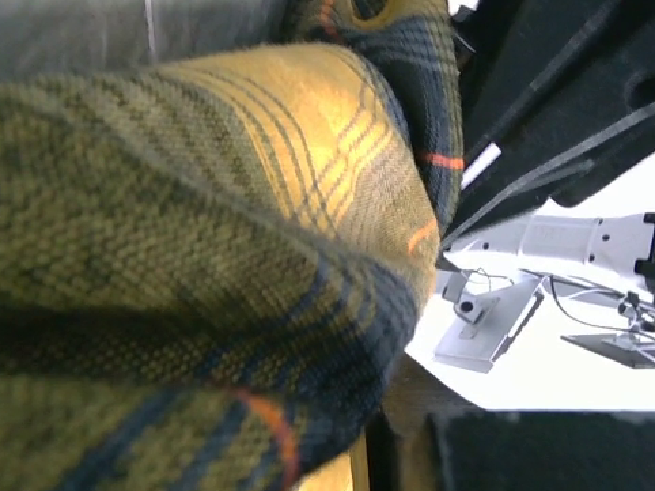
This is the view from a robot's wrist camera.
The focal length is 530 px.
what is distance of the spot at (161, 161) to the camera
It's roughly 5.4 cm from the lens.

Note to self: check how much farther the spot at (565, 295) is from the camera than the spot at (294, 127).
The spot at (565, 295) is farther by 91.2 cm.

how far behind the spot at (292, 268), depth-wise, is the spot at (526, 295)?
About 85.7 cm.

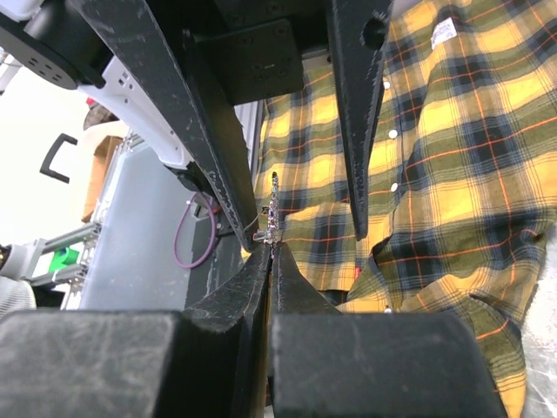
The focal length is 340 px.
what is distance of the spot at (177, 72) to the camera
It's roughly 11.1 cm from the lens.

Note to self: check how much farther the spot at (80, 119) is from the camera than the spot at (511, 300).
The spot at (80, 119) is farther by 163.9 cm.

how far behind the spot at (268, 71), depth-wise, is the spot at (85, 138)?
About 112.7 cm.

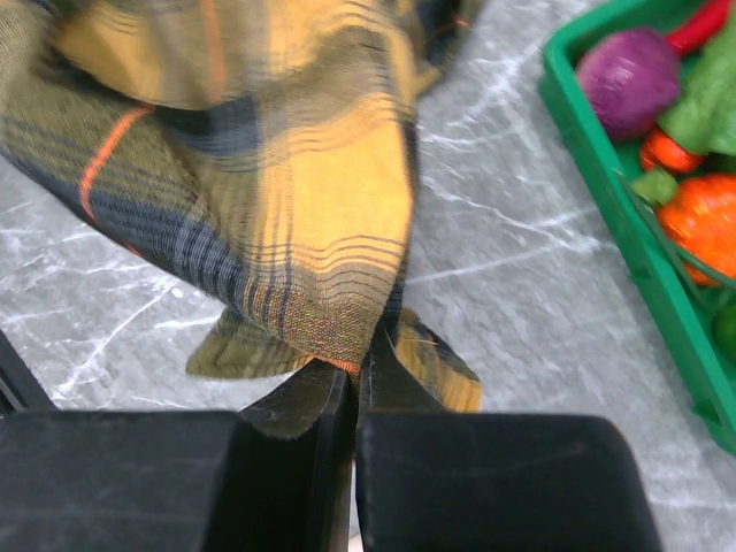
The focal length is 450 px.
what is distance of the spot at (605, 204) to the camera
It's roughly 34.8 cm from the lens.

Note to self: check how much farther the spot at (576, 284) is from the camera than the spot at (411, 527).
The spot at (576, 284) is farther by 33.8 cm.

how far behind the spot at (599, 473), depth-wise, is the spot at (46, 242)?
About 32.1 cm.

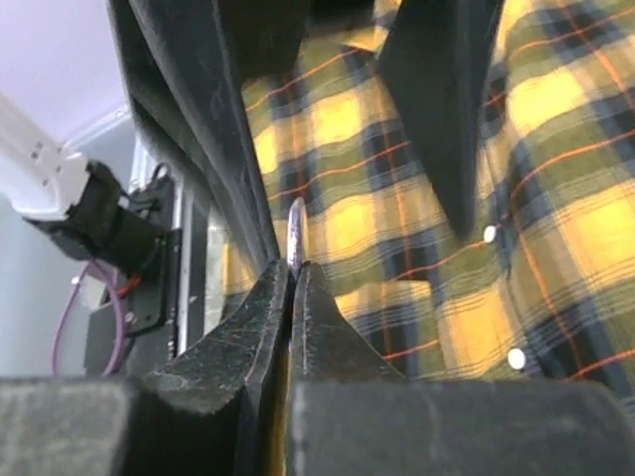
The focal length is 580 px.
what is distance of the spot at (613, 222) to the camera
It's roughly 34.9 cm from the lens.

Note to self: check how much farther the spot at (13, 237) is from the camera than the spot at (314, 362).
The spot at (13, 237) is farther by 76.1 cm.

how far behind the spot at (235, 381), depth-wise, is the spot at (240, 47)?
About 10.0 cm.

